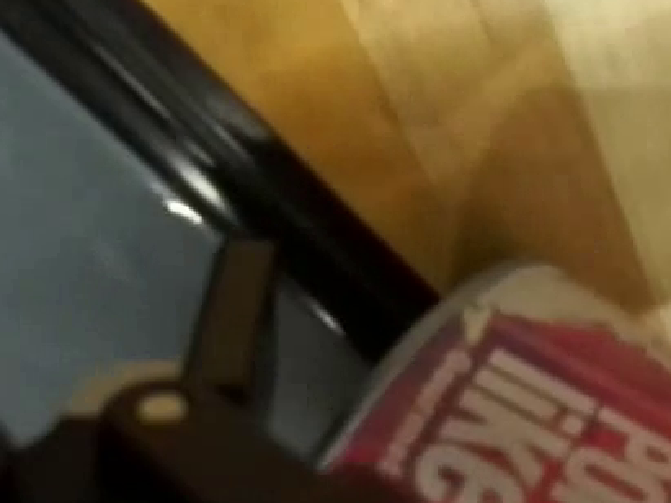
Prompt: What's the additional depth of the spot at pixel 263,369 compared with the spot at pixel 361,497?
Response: 4.1 centimeters.

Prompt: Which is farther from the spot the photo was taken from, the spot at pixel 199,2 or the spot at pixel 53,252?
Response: The spot at pixel 53,252.

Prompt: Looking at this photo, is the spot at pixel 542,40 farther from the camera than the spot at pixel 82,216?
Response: No.

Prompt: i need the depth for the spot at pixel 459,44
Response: 17.0 centimeters.

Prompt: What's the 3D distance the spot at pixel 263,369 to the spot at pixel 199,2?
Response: 5.9 centimeters.

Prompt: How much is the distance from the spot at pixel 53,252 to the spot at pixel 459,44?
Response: 7.8 centimeters.

